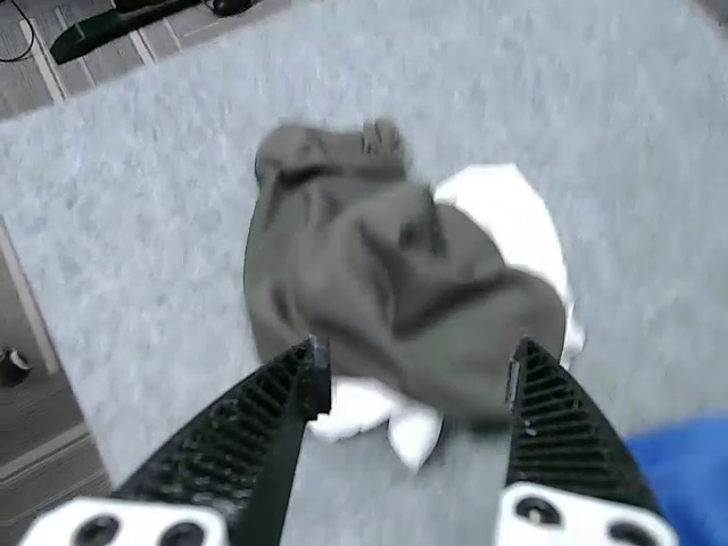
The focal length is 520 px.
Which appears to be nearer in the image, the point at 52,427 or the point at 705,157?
the point at 705,157

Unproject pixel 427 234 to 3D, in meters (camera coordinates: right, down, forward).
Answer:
(0.051, -0.021, 0.349)

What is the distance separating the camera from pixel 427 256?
13.62 inches

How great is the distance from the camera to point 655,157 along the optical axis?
399 mm

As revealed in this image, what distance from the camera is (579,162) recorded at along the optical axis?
0.404 m

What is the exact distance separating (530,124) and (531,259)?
119 millimetres

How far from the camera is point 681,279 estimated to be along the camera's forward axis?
365 mm

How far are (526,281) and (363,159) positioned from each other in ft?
0.493

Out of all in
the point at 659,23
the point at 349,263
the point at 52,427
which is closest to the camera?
the point at 349,263

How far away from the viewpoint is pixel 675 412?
1.106 ft

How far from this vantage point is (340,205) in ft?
1.260

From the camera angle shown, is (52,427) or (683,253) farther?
(52,427)

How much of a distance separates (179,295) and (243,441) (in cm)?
31.8

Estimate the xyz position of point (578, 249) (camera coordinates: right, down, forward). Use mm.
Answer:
(167, -12, 381)

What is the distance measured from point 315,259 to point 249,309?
62 mm

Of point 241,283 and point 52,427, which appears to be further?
point 52,427

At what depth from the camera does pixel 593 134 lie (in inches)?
16.18

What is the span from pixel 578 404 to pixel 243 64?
0.438 m

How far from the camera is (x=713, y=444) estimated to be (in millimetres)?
302

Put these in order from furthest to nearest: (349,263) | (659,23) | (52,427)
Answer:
(52,427) → (659,23) → (349,263)

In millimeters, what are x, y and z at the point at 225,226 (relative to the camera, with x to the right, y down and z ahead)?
(-99, -31, 408)

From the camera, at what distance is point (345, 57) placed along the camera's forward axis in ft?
1.497

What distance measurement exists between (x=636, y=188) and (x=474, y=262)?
0.147 metres
